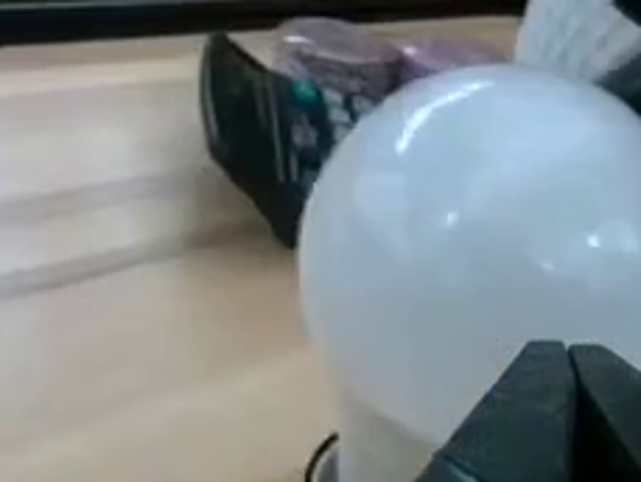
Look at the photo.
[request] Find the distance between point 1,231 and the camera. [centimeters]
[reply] It's 34.2cm away.
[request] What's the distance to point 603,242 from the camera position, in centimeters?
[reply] The depth is 12.5cm.
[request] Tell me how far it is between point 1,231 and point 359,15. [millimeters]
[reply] About 348mm apart.
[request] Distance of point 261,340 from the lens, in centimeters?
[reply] It's about 31.1cm away.
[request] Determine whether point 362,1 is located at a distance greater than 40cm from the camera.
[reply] yes
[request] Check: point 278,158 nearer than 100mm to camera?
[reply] no
